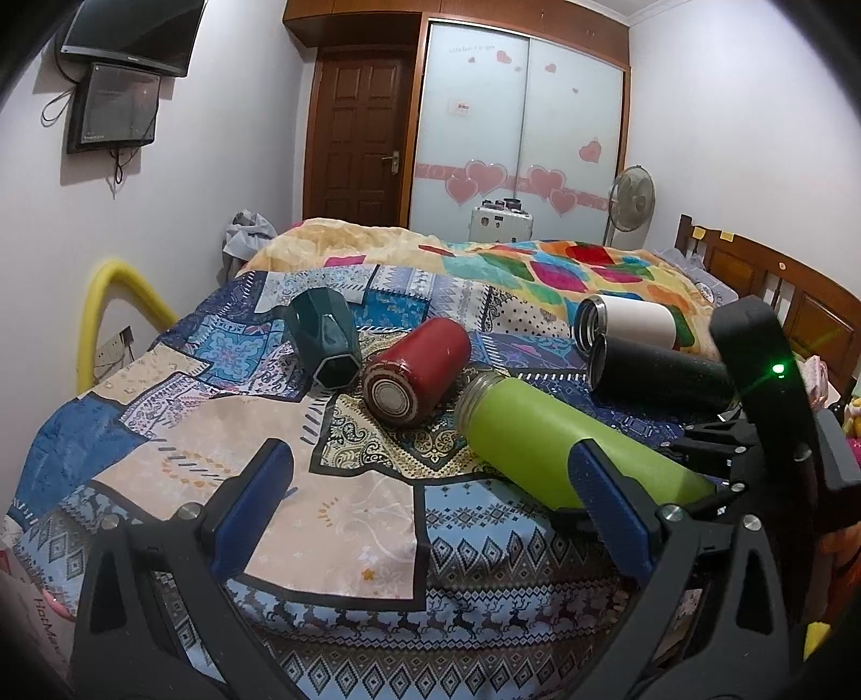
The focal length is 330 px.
Give a pixel on the white cup, and its distance along the optical axis in millimeters.
(629,320), 352 mm
Point to a black cup, then give the depth in millimeters.
(662,373), 273 mm
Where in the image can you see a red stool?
I can't tell, because I don't see any red stool.
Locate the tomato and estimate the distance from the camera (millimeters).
I don't see any tomato in this image.
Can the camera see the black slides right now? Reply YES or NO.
NO
Locate a colourful blanket with one point.
(538,264)
